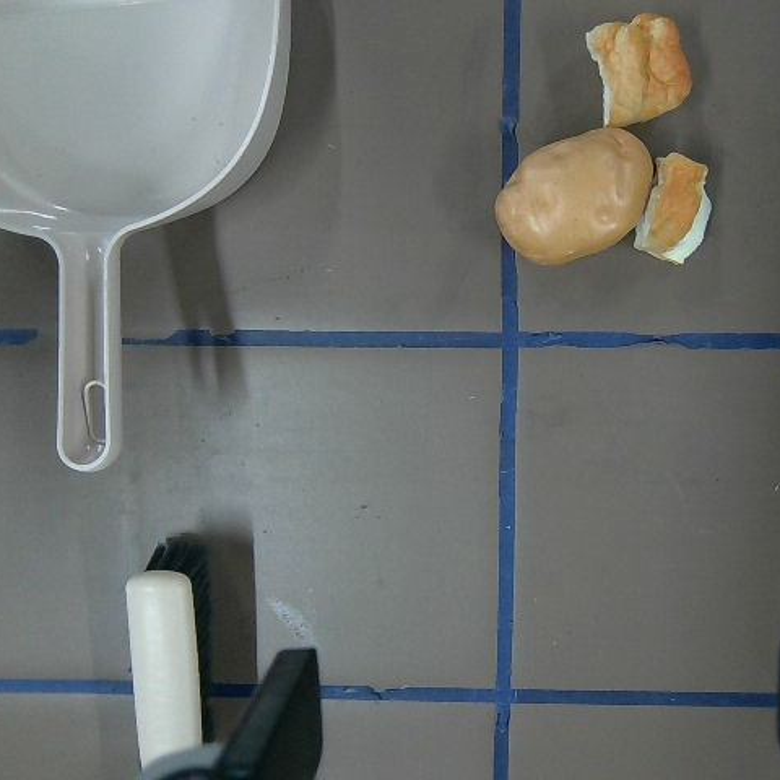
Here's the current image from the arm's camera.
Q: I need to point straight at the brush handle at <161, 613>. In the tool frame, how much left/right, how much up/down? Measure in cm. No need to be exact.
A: Left by 21 centimeters / down by 11 centimeters.
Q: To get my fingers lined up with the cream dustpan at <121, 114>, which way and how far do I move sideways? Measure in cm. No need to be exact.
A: Left by 24 centimeters.
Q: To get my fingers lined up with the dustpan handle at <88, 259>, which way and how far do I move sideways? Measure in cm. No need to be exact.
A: Left by 23 centimeters.
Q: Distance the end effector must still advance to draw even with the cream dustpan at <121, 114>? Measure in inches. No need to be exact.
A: 13 inches.
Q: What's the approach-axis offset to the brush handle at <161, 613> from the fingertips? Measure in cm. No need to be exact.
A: 28 centimeters.
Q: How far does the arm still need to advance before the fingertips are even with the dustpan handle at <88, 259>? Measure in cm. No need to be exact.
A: 26 centimeters.
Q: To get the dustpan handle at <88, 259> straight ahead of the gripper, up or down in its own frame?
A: Up.
